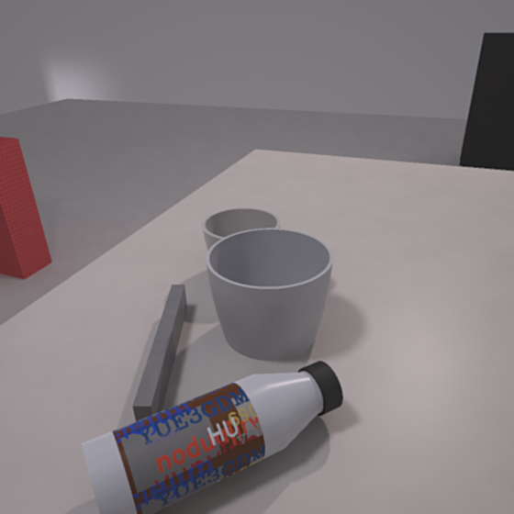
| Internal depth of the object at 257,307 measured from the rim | 6.1 cm |
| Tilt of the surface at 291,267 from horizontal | 82° |
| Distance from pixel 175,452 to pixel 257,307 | 11.0 cm |
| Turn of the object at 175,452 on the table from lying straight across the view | 29° |
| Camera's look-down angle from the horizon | 29° |
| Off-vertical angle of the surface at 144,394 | 90° |
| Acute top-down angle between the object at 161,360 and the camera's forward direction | 1° |
